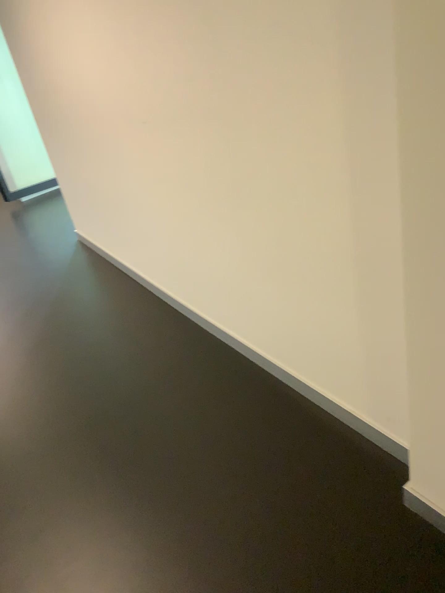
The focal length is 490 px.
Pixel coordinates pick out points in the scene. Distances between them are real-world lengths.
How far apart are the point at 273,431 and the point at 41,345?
5.15 feet

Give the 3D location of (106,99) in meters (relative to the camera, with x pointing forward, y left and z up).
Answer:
(2.46, 0.58, 0.97)

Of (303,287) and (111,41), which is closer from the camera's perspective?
(303,287)

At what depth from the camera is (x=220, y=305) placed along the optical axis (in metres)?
2.34

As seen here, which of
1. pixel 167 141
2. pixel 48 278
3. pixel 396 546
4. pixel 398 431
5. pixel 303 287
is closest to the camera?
pixel 396 546

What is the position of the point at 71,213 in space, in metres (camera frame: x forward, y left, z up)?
(4.14, 1.27, 0.68)

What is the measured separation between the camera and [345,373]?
172 cm

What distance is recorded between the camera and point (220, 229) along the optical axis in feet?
6.70

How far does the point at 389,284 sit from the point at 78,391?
1.61 metres

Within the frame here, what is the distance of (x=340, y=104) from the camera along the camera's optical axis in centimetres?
123

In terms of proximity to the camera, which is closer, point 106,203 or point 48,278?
point 106,203

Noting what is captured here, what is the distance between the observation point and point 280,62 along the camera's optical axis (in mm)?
1349

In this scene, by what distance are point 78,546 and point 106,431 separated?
532mm

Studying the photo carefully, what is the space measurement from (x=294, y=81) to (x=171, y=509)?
4.60 ft

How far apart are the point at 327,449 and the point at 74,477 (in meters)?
0.96

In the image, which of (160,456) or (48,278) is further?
(48,278)

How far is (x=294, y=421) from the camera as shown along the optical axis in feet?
6.30

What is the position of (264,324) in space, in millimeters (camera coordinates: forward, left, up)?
(2066, -171, -123)

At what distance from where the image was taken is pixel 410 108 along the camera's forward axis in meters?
0.94

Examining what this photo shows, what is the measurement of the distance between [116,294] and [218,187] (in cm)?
153

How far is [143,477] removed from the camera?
183 cm

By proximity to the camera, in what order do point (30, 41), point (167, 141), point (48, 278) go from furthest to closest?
point (48, 278) → point (30, 41) → point (167, 141)

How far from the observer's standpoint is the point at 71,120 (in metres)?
3.07
